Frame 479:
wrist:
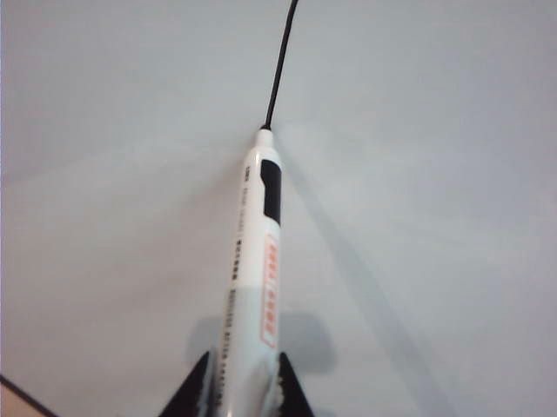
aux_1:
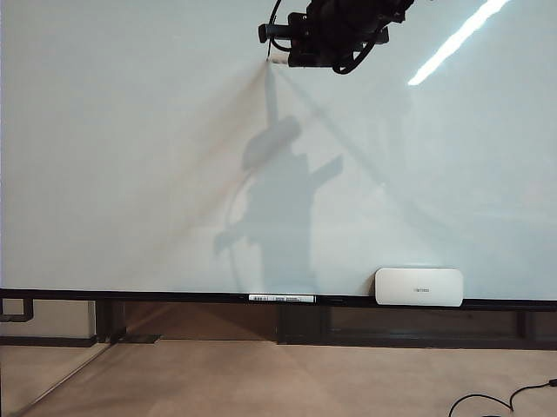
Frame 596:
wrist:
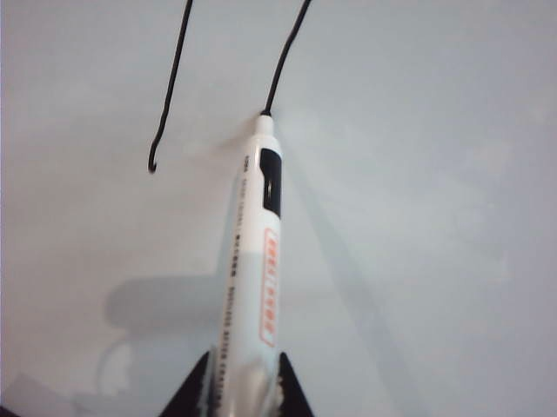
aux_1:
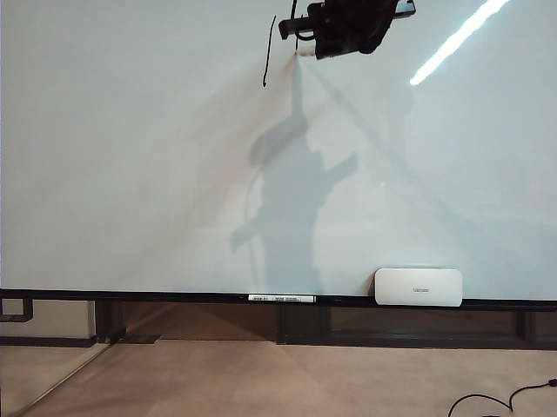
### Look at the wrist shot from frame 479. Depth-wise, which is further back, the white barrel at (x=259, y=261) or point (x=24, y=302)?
point (x=24, y=302)

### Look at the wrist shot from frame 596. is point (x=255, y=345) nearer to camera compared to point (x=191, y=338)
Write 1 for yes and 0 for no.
1

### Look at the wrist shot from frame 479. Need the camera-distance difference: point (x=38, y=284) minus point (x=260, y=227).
17.7 cm farther.

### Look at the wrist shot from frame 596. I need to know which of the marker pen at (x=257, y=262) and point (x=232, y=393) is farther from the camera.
The marker pen at (x=257, y=262), I'd say.

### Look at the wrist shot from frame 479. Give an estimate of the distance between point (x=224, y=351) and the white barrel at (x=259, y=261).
Just about 3.0 cm.

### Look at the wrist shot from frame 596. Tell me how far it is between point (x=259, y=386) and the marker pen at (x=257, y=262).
It's about 3.6 cm.

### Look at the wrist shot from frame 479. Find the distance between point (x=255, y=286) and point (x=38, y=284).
~27.0 cm

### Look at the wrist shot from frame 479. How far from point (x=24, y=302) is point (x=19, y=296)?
Close to 0.7 cm.

